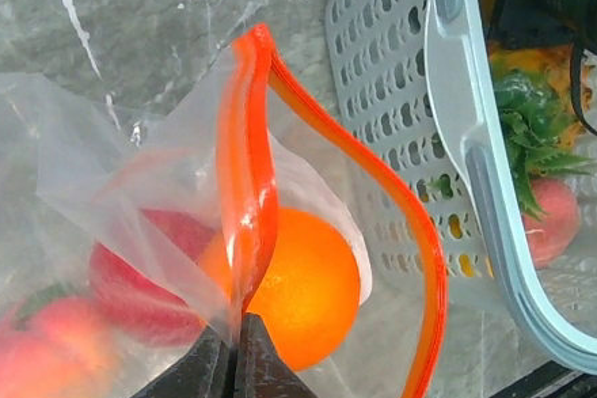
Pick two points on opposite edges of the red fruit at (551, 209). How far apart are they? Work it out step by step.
True span ≈ 5.9 cm
Endpoints: (551, 179), (551, 261)
Span in pixels = 261 - 179 = 82 px
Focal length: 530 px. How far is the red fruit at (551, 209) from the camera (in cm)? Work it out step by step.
Depth = focal length · true span / span in pixels = 530 · 5.9 / 82 = 38.1 cm
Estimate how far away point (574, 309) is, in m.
0.307
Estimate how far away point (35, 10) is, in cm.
32.8
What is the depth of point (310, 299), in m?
0.220
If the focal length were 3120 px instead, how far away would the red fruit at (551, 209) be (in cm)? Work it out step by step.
Depth = focal length · true span / span in pixels = 3120 · 5.9 / 82 = 224.5 cm
